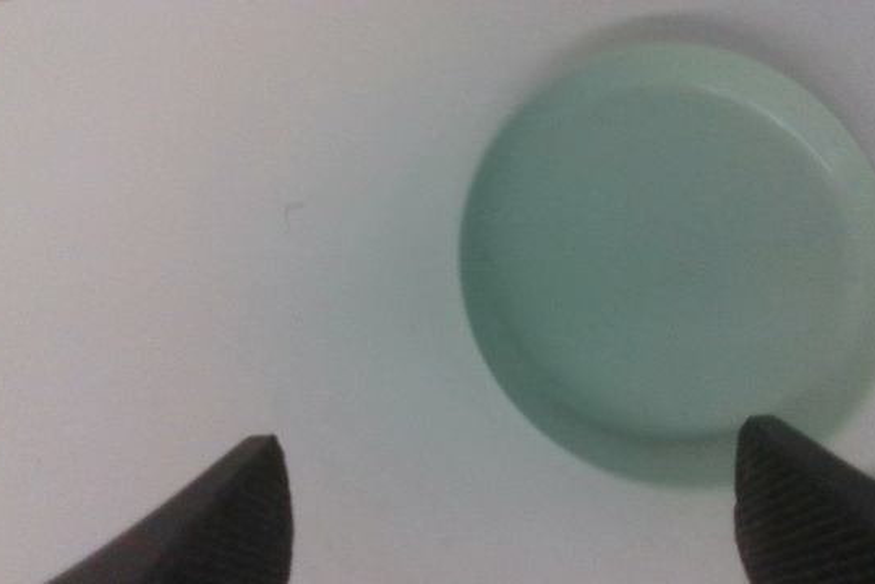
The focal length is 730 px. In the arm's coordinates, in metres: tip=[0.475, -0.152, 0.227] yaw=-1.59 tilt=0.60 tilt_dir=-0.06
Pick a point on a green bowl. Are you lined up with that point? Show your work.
Green bowl: pixel (682, 250)
Going straight down, the gripper lands at: (505, 460)
Gap right in the image ≈ 0.082 m
Gap up in the image ≈ 0.089 m
Image right, in the arm's axes = (cos(yaw), sin(yaw)) = (cos(-1.59), sin(-1.59)) = (-0.019, -1.000)
Image up, in the arm's axes = (-sin(yaw), cos(yaw)) = (1.000, -0.019)
Move = gap right × image right + gap up × image up = 0.082 × (-0.019, -1.000) + 0.089 × (1.000, -0.019) = (0.087, -0.084) m
New position = tip + move = (0.475, -0.152) + (0.087, -0.084) = (0.562, -0.236) m
Distance to move = √(0.087² + (-0.084)²) = 0.121 m
Lined up (within 0.02 m)? 0.121 ≥ 0.02, so no
